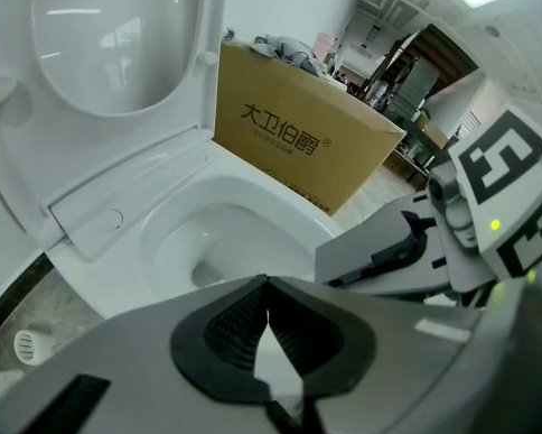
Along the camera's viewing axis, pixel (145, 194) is 0.21m out.
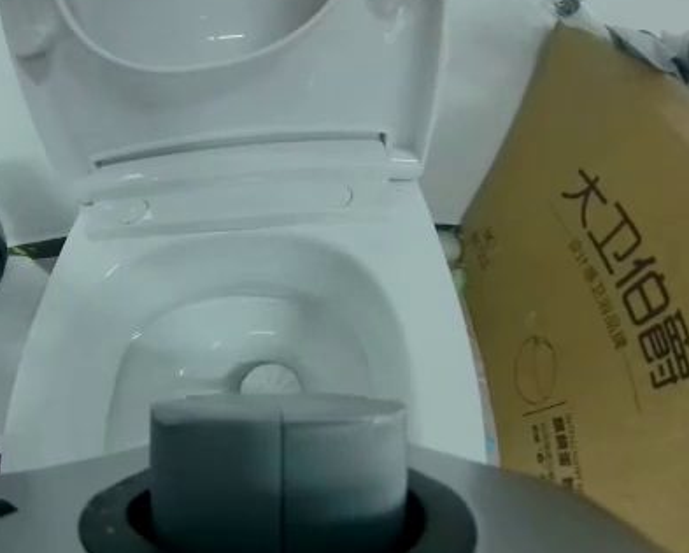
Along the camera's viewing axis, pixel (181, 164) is 0.22m out.
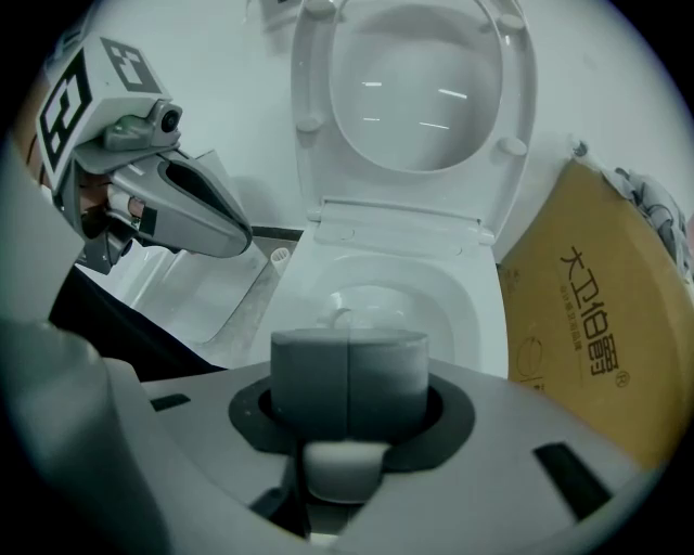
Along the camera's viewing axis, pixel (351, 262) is 0.30m out.
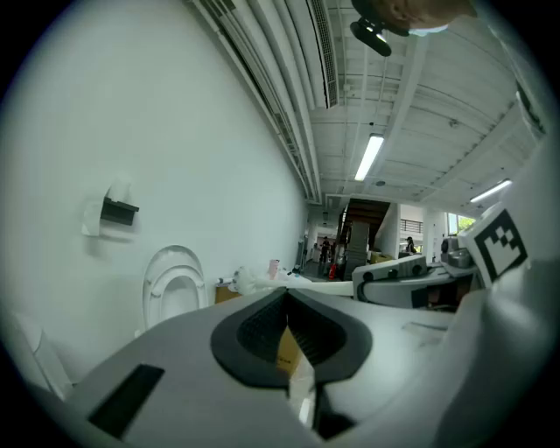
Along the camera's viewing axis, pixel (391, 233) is 3.23m out.
